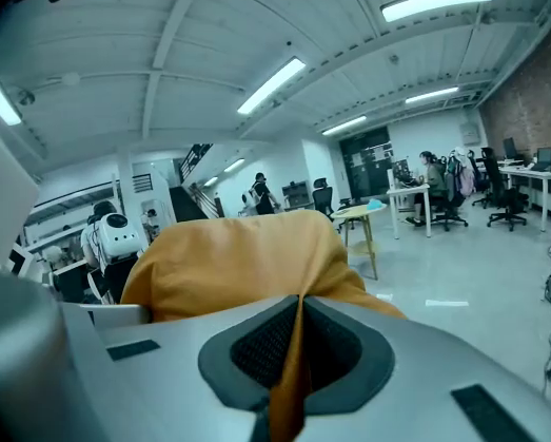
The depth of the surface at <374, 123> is 362 centimeters.
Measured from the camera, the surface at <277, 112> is 302 centimeters away.
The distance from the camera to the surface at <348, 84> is 222 centimeters.
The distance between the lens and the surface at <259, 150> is 461 centimeters.
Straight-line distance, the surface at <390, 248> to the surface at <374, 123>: 390 centimeters.
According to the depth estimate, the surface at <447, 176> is 150 centimeters from the camera.
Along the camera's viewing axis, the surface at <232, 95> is 219 centimeters out.
